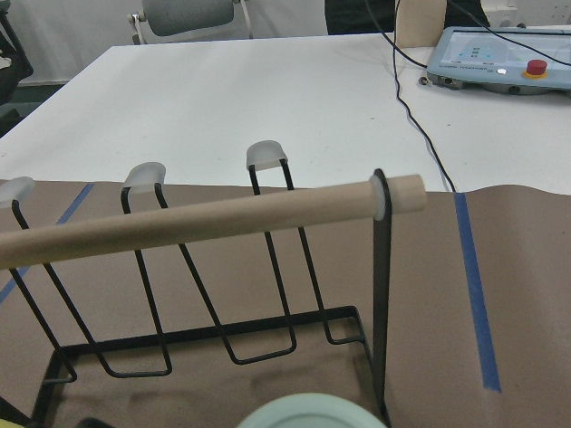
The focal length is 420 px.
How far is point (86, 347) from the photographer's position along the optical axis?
1.032 feet

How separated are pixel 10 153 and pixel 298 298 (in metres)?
0.697

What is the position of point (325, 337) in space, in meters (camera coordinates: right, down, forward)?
(0.029, 0.090, 0.306)

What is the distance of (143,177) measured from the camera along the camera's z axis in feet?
0.693

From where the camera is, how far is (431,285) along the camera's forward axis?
0.330 m

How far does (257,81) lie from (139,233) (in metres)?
0.774

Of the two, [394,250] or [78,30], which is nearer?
[394,250]

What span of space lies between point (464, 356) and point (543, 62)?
607mm

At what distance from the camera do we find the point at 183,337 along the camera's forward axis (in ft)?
1.034

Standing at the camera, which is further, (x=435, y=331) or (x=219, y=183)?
(x=219, y=183)

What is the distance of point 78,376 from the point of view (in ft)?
1.000

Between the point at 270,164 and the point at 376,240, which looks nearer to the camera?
the point at 376,240

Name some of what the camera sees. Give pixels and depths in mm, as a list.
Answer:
- wooden bar (203,224): 153 mm

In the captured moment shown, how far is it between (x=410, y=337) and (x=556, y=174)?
406 millimetres

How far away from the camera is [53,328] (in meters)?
0.340

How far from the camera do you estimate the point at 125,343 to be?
0.315m

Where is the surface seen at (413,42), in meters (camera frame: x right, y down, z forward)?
(0.274, -0.367, 0.905)

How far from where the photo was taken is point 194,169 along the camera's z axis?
26.16 inches
